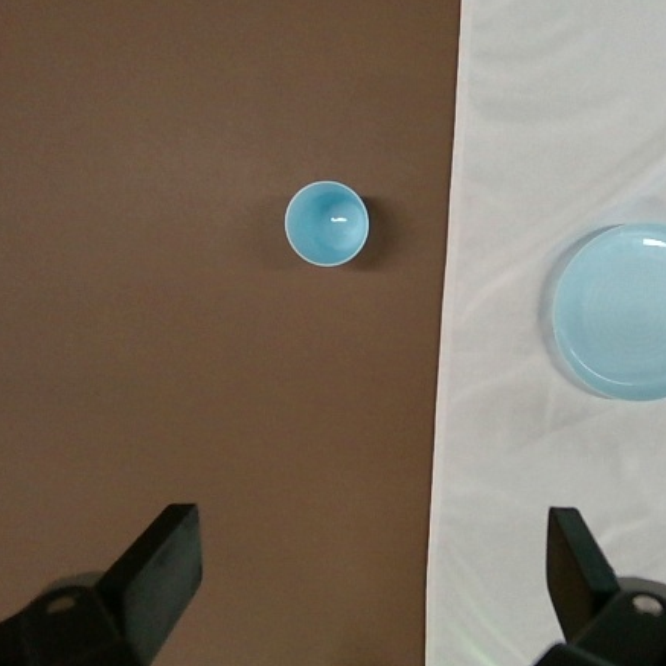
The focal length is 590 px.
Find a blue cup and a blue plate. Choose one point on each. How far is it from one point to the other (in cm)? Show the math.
Blue cup: at (326, 226), depth ≈ 60.0 cm
Blue plate: at (643, 311), depth ≈ 61.1 cm
Gap across the image ≈ 33.8 cm
Depth gap = 61.1 - 60.0 = 1.1 cm
Straight-line distance = √(gap across the image² + depth gap²) = √(33.8² + 1.1²) = 33.8 cm
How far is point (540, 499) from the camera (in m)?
0.648
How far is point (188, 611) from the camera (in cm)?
68.1
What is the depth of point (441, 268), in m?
0.619
